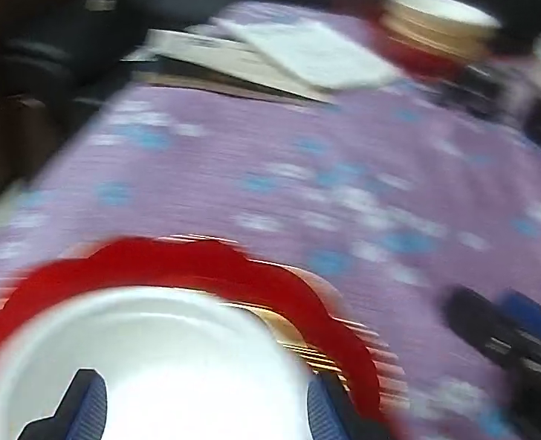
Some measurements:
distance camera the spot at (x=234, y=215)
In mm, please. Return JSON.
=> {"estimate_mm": 309}
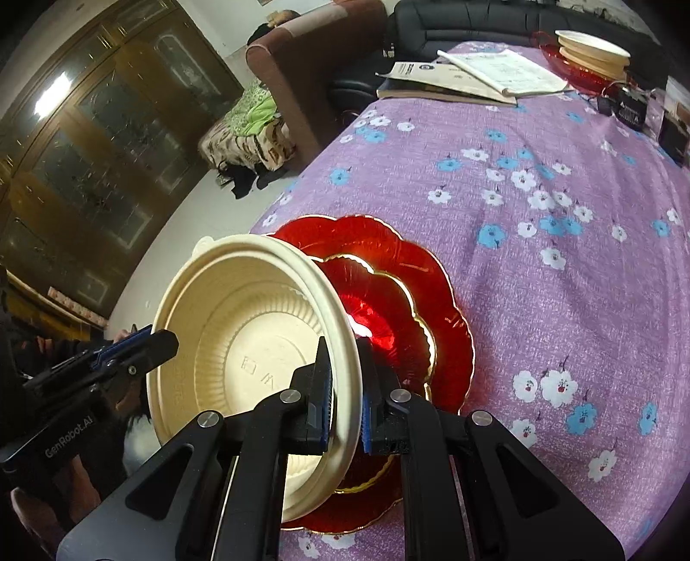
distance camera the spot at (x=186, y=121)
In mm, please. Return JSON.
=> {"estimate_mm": 2035}
